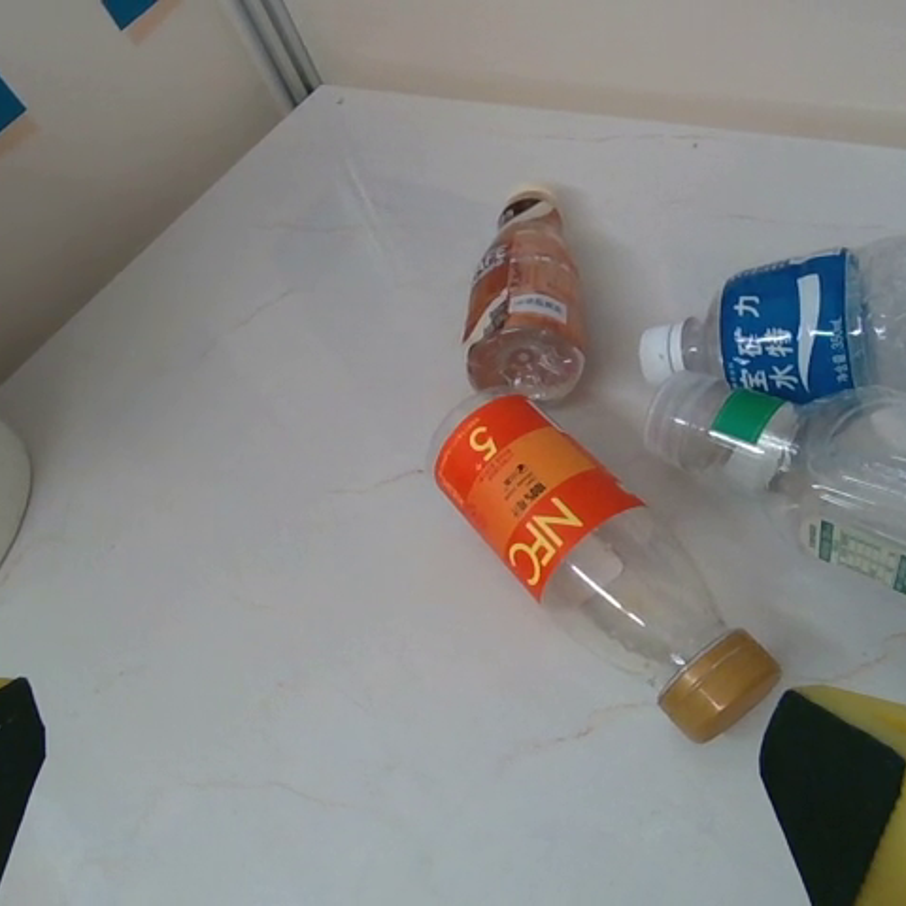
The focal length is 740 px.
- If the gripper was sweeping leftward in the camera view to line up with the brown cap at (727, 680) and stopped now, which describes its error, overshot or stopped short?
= overshot
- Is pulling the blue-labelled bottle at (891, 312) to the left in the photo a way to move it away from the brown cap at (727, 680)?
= no
